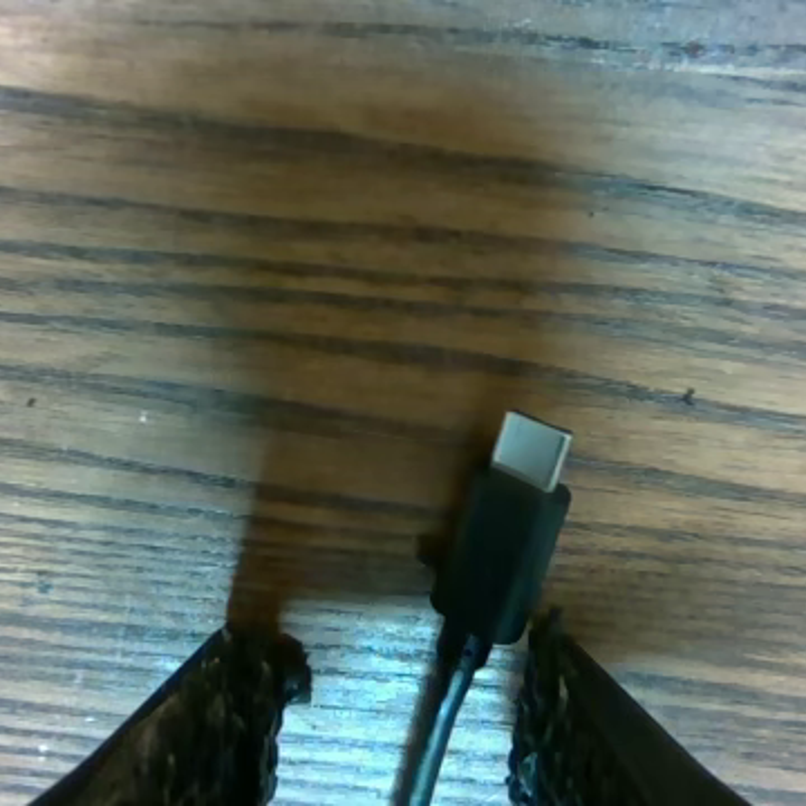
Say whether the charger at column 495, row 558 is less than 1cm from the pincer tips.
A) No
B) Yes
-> A) No
